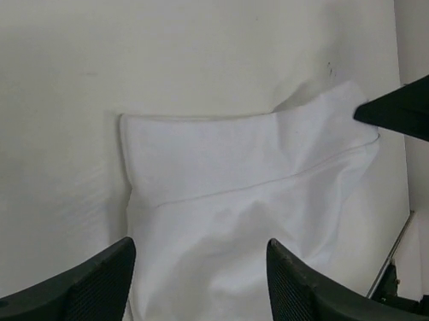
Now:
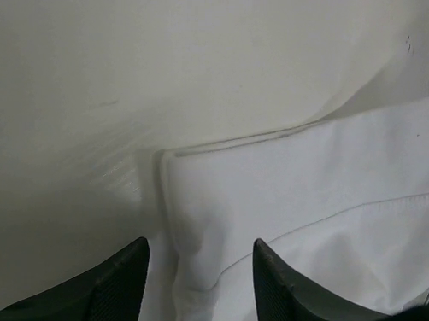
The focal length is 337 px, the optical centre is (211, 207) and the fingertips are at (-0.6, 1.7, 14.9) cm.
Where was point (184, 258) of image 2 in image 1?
[135, 189]
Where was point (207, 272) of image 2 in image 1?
[151, 197]
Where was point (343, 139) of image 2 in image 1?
[255, 132]
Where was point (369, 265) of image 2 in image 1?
[283, 225]
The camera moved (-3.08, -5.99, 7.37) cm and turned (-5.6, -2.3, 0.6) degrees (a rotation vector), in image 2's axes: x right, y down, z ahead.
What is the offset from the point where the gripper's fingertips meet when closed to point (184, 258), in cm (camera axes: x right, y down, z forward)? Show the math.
Same point in image 1: (135, 189)
Lens distortion: small
With the camera's turn undone = (135, 189) rotated by (5.6, 2.3, -0.6) degrees = (148, 157)
Shift in y = 157 − 258 = -101 px
Pixels from centre = 157 − 207 = -50 px
Depth = (focal length × move down − pixels from centre × move ahead) ÷ shift = (337 × (-5.99) − (-50) × 7.37) ÷ (-101) = (-2018.63 − (-368.5)) ÷ (-101) = -1650.13 ÷ (-101) = 16.3 cm
Right of the camera = (x − centre x) × depth ÷ focal length = (184 − 211) × 16.3 ÷ 337 = -1.3 cm
Down from the camera = (y − centre y) × depth ÷ focal length = (258 − 207) × 16.3 ÷ 337 = 2.5 cm
From the fingertips = (right, down, depth) − fingertips = (-1.3, 2.5, 16.3) − (-0.6, 1.7, 14.9) = (-0.7, 0.8, 1.4) cm
Between the fingers? maybe
